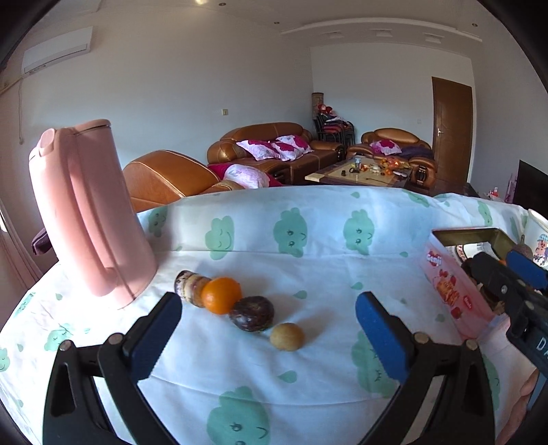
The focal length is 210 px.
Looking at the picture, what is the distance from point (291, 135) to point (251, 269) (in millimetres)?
3257

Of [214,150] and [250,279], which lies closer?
[250,279]

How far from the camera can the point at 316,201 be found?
0.890 feet

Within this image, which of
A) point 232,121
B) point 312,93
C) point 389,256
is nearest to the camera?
point 389,256

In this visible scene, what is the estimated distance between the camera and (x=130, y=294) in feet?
0.667

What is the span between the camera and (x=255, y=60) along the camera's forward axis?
2426 mm

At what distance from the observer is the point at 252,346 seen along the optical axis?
0.157 metres

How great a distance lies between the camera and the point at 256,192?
0.296 metres

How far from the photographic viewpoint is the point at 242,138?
7.955ft

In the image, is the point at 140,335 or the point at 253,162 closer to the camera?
the point at 140,335

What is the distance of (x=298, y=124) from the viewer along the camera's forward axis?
3.324 m

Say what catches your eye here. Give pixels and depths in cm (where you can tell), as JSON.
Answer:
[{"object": "pink kettle", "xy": [85, 212]}, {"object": "small tan fruit", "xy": [286, 337], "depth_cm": 14.7}, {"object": "mottled fruit", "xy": [188, 285], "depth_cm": 18.9}, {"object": "dark purple fruit", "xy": [251, 313], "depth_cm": 16.5}, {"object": "tablecloth", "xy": [325, 274], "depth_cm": 22.8}, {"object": "orange", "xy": [222, 295], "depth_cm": 18.0}]

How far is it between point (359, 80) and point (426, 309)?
4.601 m

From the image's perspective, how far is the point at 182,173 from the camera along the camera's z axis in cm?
101.6

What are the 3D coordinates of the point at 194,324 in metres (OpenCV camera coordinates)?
(-0.070, 0.086, 0.178)

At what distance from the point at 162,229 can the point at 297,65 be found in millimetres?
4437

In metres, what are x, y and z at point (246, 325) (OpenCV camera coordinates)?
(-0.018, 0.075, 0.162)

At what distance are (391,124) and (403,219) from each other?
13.811ft
